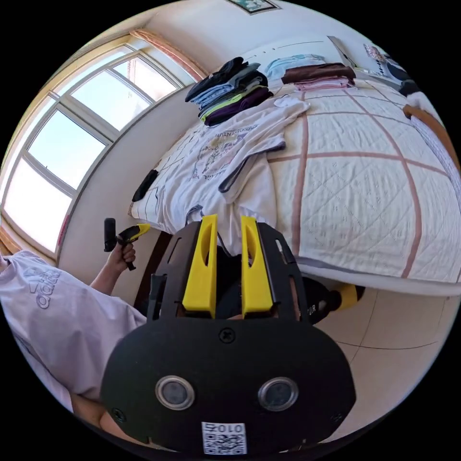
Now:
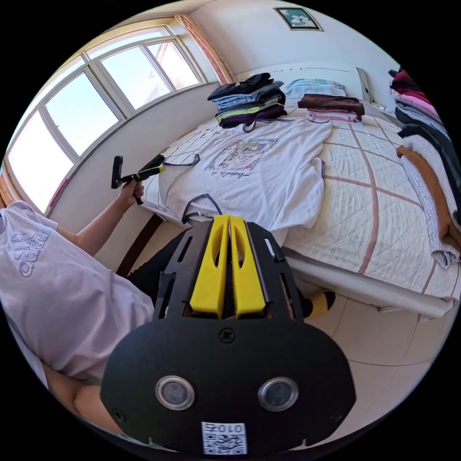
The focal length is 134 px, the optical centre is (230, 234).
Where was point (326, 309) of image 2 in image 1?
[355, 301]
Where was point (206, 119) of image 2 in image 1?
[192, 122]
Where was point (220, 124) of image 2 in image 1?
[205, 123]
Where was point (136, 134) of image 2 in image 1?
[125, 154]
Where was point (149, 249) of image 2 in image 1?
hidden
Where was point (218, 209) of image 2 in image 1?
hidden
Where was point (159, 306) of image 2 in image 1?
on the gripper
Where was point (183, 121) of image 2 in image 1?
[170, 130]
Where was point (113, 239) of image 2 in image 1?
hidden
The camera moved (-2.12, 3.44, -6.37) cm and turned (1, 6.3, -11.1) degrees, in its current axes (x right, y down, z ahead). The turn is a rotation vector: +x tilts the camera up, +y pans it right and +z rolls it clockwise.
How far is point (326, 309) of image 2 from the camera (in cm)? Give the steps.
Same point in image 1: (355, 301)
Lens distortion: too large to triangulate
Depth ~ 49.5 cm
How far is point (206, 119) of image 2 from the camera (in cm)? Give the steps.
Same point in image 1: (192, 122)
Lens distortion: too large to triangulate
Depth ~ 131.8 cm
